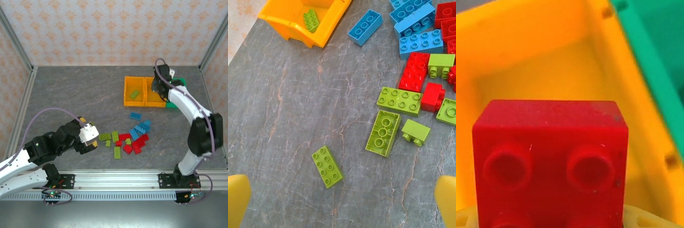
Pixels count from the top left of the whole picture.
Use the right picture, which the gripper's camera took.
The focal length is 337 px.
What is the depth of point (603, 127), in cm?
6.4
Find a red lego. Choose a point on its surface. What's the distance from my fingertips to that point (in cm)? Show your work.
Where the fingertips would meet: at (558, 224), depth ≈ 9.3 cm
Red lego: at (550, 196), depth ≈ 6.6 cm
Forward = object depth - fingertip depth = 6.6 - 9.3 = -2.7 cm
Right of the fingertips ≈ -0.2 cm
Down from the fingertips ≈ -1.6 cm
Straight-line distance = √(forward² + right² + down²) = √((-2.7)² + (-0.2)² + (-1.6)²) = 3.1 cm
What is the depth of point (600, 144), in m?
0.064
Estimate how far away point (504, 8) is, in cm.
20.2
